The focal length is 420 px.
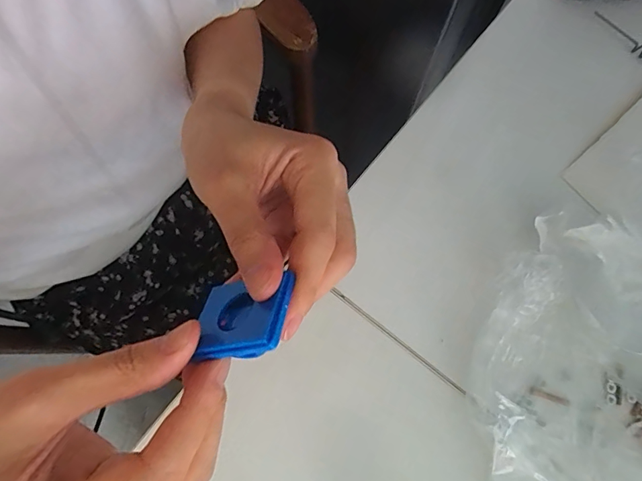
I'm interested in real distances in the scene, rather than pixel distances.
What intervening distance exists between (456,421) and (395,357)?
0.174 feet

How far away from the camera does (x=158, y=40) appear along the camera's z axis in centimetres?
27.3

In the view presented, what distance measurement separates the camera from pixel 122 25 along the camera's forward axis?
0.245 meters

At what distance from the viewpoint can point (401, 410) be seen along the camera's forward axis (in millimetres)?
265

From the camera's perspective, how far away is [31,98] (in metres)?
0.224

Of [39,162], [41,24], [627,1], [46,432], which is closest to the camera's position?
[46,432]

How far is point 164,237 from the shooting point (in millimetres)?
421

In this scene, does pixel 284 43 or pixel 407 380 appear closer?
pixel 407 380

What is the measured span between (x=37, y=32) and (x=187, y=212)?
0.755 ft

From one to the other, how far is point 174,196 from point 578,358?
14.54 inches

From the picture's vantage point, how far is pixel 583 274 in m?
0.252

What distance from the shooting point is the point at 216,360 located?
0.165 m

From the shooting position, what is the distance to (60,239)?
295 millimetres

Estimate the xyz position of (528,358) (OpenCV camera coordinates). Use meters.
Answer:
(0.137, 0.078, 0.264)

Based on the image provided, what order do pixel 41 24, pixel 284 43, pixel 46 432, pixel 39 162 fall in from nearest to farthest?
pixel 46 432
pixel 41 24
pixel 39 162
pixel 284 43

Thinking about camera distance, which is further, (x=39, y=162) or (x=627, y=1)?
(x=627, y=1)

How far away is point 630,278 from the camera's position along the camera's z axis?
0.277 meters

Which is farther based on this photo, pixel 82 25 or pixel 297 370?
pixel 297 370

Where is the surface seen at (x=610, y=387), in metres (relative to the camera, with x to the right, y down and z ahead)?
(0.192, 0.097, 0.262)

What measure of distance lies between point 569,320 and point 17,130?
33.8 centimetres

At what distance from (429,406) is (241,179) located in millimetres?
184

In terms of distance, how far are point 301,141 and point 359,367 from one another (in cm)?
15.6

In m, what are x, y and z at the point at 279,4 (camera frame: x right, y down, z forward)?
(-0.046, -0.272, 0.476)
